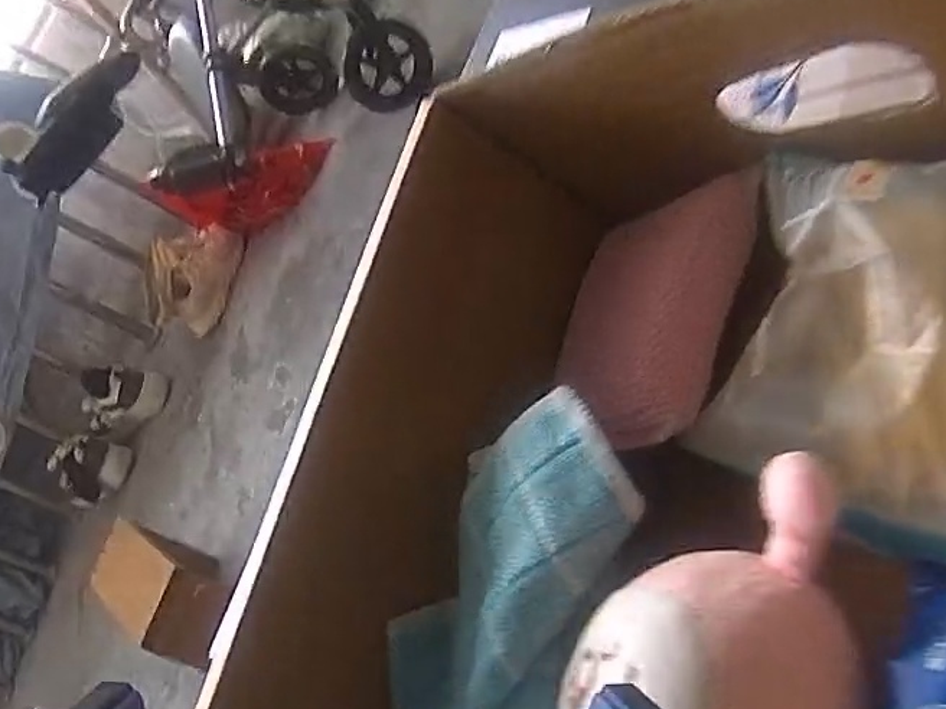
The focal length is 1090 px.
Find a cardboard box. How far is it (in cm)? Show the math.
Pixel: (166, 592)
Edges: (138, 643), (181, 545)
Size in pixels = √((181 - 138)² + (643 - 545)²) = 107 px
Physical size ≈ 15.3 cm
Depth = focal length × physical size / size in pixels = 1090 × 15.3 / 107 = 155.9 cm
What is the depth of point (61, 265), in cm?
235.7
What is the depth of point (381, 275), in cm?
39.1
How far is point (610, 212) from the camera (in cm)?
43.6
